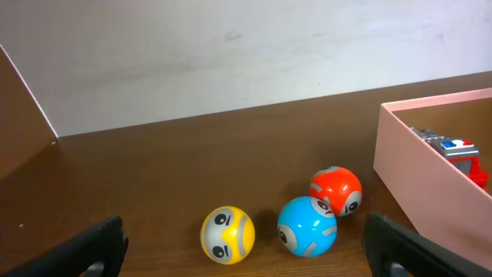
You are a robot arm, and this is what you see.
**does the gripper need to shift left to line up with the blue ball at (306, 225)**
No.

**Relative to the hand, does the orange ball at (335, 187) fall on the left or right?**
Right.

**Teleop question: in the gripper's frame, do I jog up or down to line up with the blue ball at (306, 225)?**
Down.

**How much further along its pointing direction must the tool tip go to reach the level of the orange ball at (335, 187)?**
About 5.9 in.

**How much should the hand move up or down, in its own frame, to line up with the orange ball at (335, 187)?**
3.7 in down.

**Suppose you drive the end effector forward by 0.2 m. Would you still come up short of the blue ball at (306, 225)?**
No.

